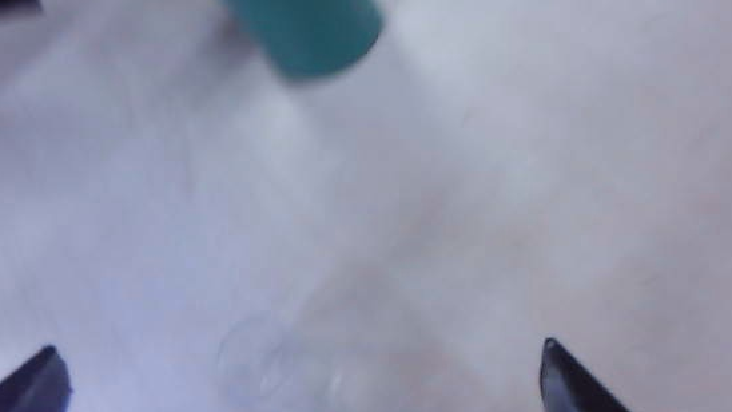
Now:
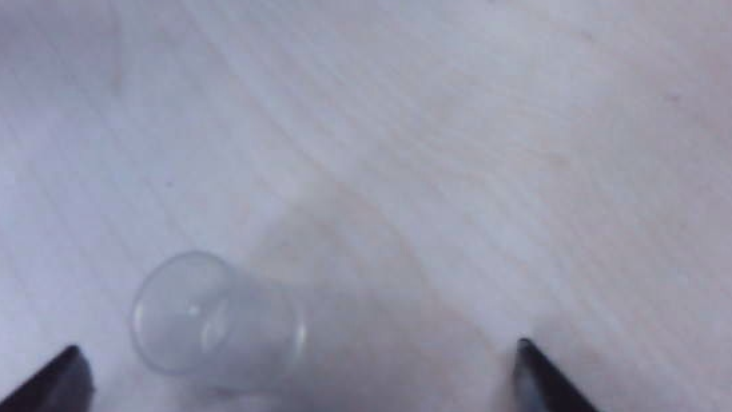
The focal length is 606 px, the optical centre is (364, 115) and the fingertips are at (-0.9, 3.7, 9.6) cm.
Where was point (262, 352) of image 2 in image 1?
[308, 392]
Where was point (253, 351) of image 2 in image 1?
[302, 391]
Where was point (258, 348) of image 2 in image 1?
[305, 389]
